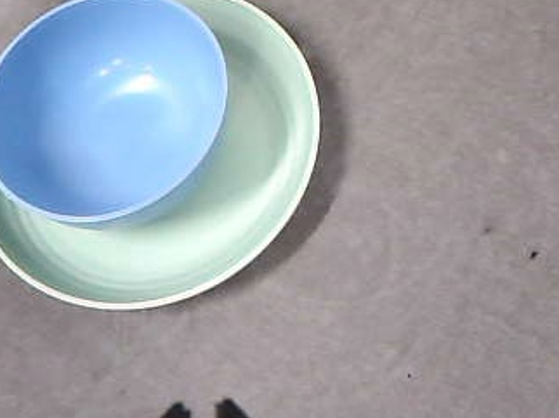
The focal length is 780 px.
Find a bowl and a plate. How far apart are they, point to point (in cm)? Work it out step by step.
Bowl: pixel (105, 103), depth ≈ 46.0 cm
Plate: pixel (245, 174), depth ≈ 43.1 cm
Offset in the image plane ≈ 9.2 cm
Depth offset = 46.0 − 43.1 = 2.9 cm
Straight-line distance = √(offset in the image plane² + depth offset²) = √(9.2² + 2.9²) = 9.6 cm
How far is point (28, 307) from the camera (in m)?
0.44
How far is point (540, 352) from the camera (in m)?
0.37
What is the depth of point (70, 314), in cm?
43.2
